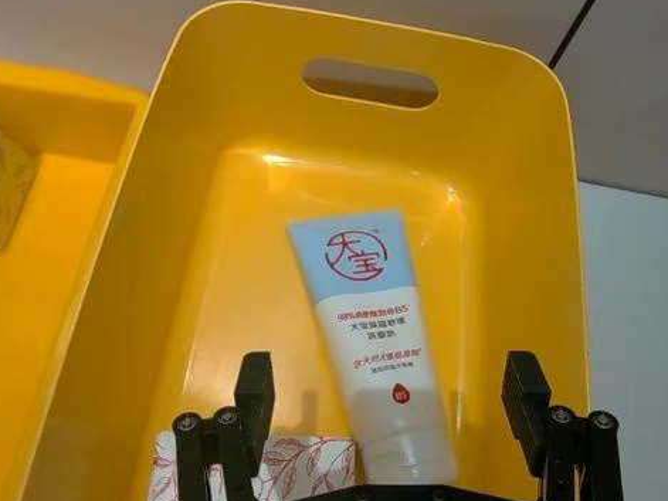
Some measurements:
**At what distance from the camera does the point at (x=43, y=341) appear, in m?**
Its depth is about 0.325 m.

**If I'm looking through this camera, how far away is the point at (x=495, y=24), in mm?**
300 mm, roughly.

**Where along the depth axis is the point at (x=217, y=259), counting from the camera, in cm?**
Around 35.7 cm.

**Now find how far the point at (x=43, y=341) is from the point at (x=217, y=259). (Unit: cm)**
Best guess: 11.0 cm.

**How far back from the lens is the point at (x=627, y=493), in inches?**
Approximately 12.9 in.

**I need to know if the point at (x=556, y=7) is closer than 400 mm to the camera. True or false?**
true

